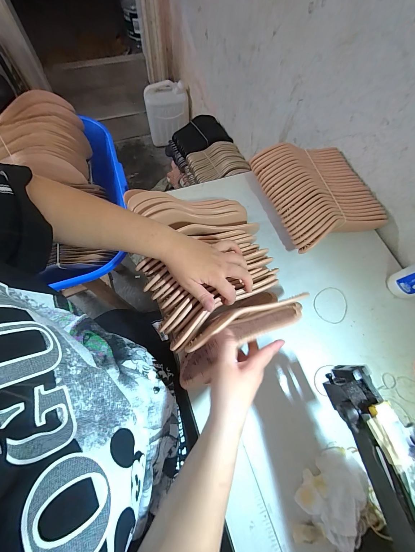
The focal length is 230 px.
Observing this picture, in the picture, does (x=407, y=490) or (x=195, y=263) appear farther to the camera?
(x=195, y=263)

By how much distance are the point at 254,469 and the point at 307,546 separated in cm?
11.5

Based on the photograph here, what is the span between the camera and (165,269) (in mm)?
401

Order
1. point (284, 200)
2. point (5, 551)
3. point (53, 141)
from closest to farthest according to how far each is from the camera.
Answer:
point (5, 551)
point (284, 200)
point (53, 141)

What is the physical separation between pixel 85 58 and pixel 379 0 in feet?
6.039

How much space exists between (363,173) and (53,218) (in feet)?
2.017

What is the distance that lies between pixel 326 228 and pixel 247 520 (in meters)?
0.500

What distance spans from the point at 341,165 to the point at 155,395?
1.987 ft

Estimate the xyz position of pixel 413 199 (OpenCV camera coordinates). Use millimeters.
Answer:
(400, -148, 445)

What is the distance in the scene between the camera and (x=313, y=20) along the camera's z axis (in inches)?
20.23

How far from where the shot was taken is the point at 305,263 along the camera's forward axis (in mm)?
496

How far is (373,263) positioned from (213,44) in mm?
1096

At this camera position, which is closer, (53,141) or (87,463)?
(87,463)

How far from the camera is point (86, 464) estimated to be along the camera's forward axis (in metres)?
0.168

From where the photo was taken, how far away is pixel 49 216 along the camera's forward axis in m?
0.315

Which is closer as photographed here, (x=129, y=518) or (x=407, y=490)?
(x=129, y=518)

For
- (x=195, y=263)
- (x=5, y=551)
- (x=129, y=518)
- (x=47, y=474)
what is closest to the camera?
(x=5, y=551)

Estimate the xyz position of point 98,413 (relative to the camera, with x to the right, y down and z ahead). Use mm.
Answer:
(-100, 127, 211)

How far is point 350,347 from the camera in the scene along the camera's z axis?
436 mm

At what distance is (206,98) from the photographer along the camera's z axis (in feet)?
3.928

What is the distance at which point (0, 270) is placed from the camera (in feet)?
0.714

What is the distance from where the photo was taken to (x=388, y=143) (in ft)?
1.478

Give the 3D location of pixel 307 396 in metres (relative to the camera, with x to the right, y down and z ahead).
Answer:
(0.177, 0.213, 0.406)
